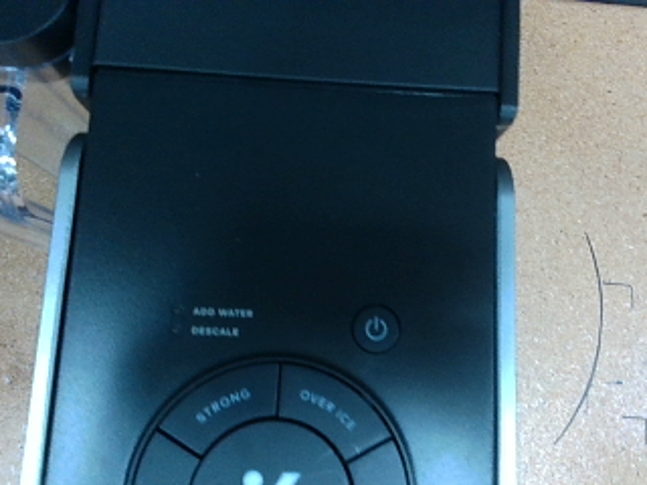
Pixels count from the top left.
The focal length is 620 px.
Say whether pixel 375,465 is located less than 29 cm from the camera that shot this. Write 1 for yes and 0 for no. 1
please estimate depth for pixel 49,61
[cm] Roughly 17.8 cm.
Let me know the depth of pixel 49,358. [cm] Approximately 15.2 cm.
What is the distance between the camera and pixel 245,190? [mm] Maybe 160 mm.
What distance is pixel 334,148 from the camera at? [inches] Somewhere near 6.4 in.
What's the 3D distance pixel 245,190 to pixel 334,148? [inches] Around 1.0 in, point to point.
